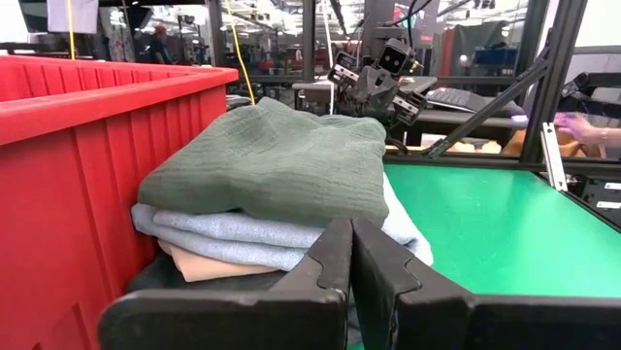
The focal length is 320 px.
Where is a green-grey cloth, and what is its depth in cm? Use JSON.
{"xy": [281, 163], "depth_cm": 24.3}
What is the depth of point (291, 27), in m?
3.440
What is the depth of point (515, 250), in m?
0.413
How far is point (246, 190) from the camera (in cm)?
23.0
